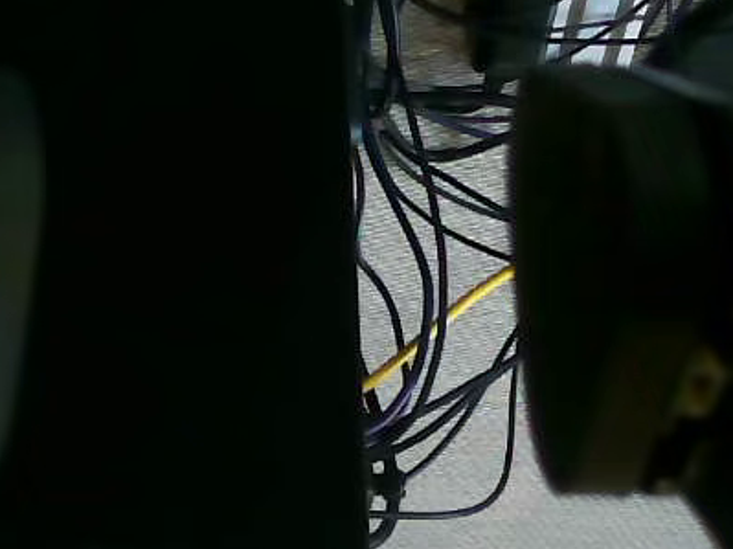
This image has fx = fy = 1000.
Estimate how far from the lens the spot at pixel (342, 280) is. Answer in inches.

12.7 inches, roughly.

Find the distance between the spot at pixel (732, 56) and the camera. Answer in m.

Roughly 0.693 meters.

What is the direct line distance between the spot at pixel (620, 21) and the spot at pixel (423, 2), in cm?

Around 13.1 centimeters.

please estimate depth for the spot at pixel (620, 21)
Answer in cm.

It's 66.0 centimeters away.

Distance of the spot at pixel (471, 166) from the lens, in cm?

That's 69.9 centimeters.

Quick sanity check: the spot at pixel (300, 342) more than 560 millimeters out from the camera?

No.

